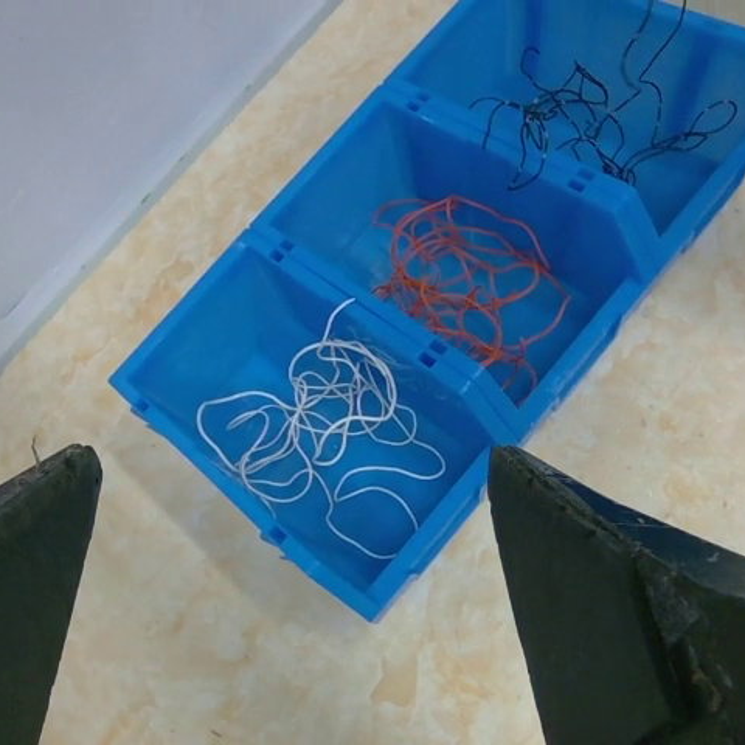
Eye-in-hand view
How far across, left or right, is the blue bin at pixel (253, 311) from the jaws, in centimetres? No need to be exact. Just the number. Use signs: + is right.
-3
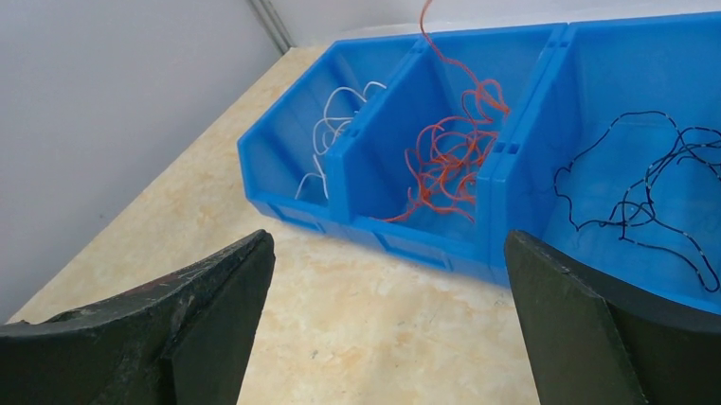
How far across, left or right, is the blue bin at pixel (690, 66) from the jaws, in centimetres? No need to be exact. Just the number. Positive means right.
25
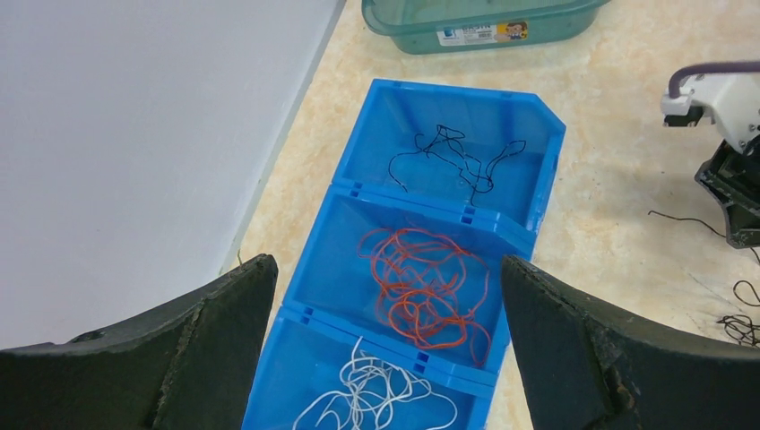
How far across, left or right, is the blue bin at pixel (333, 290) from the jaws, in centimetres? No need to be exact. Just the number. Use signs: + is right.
-7
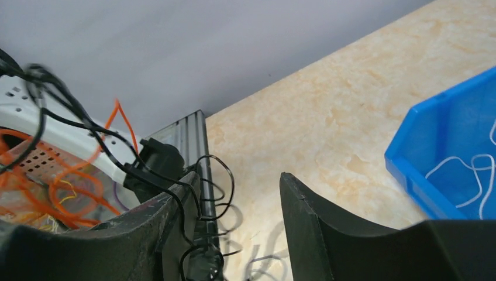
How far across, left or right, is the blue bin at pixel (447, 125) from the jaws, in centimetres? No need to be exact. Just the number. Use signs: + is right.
23
